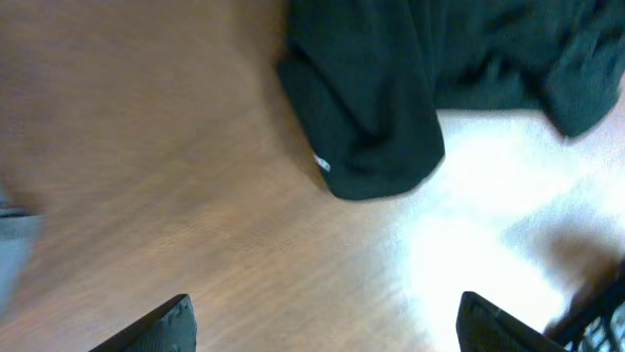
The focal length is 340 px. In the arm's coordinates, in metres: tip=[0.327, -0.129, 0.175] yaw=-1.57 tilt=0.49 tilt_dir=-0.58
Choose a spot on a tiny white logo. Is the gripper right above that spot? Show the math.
Tiny white logo: at (319, 159)
Spot straight below the gripper: (262, 221)
Gap right in the picture ≈ 0.040 m
Gap up in the picture ≈ 0.049 m
Picture right, in the arm's axes = (cos(yaw), sin(yaw)) = (cos(-1.57), sin(-1.57)) = (0.001, -1.000)
Picture up, in the arm's axes = (-sin(yaw), cos(yaw)) = (1.000, 0.001)
Move = gap right × picture right + gap up × picture up = 0.040 × (0.001, -1.000) + 0.049 × (1.000, 0.001) = (0.049, -0.040) m
New position = tip + move = (0.327, -0.129) + (0.049, -0.040) = (0.376, -0.169) m
Length of the move = √(0.049² + (-0.040)²) = 0.063 m
Lined up (within 0.02 m)? 0.063 ≥ 0.02, so no
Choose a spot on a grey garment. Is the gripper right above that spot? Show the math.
Grey garment: at (15, 225)
Spot straight below the gripper: (262, 221)
Gap right in the picture ≈ -0.153 m
Gap up in the picture ≈ 0.004 m
Picture right, in the arm's axes = (cos(yaw), sin(yaw)) = (cos(-1.57), sin(-1.57)) = (0.001, -1.000)
Picture up, in the arm's axes = (-sin(yaw), cos(yaw)) = (1.000, 0.001)
Move = gap right × picture right + gap up × picture up = -0.153 × (0.001, -1.000) + 0.004 × (1.000, 0.001) = (0.004, 0.153) m
New position = tip + move = (0.327, -0.129) + (0.004, 0.153) = (0.331, 0.024) m
Length of the move = √(0.004² + 0.153²) = 0.153 m
Lined up (within 0.02 m)? 0.153 ≥ 0.02, so no
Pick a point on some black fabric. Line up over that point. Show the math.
Black fabric: at (392, 59)
Spot straight below the gripper: (262, 221)
Gap right in the picture ≈ 0.088 m
Gap up in the picture ≈ 0.122 m
Picture right, in the arm's axes = (cos(yaw), sin(yaw)) = (cos(-1.57), sin(-1.57)) = (0.001, -1.000)
Picture up, in the arm's axes = (-sin(yaw), cos(yaw)) = (1.000, 0.001)
Move = gap right × picture right + gap up × picture up = 0.088 × (0.001, -1.000) + 0.122 × (1.000, 0.001) = (0.122, -0.088) m
New position = tip + move = (0.327, -0.129) + (0.122, -0.088) = (0.449, -0.217) m
Length of the move = √(0.122² + (-0.088)²) = 0.150 m
Lined up before moving (within 0.02 m)? 0.150 ≥ 0.02, so no
